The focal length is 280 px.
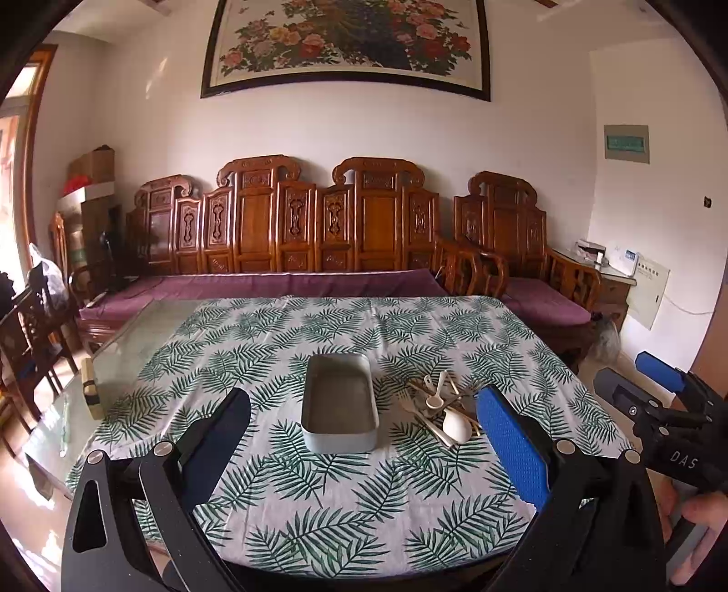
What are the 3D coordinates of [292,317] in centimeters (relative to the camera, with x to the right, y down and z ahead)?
(-21.2, 2.1, 82.1)

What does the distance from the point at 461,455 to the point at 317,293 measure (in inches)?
39.46

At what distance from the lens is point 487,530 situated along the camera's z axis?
272mm

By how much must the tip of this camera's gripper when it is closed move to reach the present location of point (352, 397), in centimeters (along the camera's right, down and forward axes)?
(-2.0, 13.6, 39.7)

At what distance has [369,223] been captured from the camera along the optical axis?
1.531 metres

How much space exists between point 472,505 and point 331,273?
1.325m

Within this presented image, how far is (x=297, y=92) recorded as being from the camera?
4.095 ft

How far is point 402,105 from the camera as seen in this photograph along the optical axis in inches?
51.89

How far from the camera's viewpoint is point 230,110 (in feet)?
4.098

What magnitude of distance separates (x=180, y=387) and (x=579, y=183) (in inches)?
100.45

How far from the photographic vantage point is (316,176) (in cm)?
148.4

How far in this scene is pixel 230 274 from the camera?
1.482 m

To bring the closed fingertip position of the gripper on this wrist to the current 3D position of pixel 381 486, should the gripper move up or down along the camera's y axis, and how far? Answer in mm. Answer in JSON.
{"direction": "down", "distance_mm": 226}

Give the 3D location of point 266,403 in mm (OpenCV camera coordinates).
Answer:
(-189, 182, 504)

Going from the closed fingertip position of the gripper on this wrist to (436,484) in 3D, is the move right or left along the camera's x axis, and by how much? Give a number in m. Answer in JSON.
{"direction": "right", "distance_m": 0.111}

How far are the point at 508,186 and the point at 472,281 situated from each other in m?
0.929

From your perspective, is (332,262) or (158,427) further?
(332,262)

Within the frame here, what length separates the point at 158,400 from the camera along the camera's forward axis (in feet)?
1.506

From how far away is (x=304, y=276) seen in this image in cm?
145.9

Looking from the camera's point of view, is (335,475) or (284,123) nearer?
(335,475)

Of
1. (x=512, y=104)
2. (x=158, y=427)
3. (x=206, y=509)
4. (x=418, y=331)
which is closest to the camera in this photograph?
(x=206, y=509)

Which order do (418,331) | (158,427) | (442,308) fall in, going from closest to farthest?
1. (158,427)
2. (418,331)
3. (442,308)

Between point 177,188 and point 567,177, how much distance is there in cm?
270.8

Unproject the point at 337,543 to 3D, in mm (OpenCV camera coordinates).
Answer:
(-33, 302, 269)

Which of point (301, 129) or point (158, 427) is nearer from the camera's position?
point (158, 427)

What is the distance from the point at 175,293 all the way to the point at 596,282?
225.2 cm

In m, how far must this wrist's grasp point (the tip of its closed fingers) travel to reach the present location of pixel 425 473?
0.345
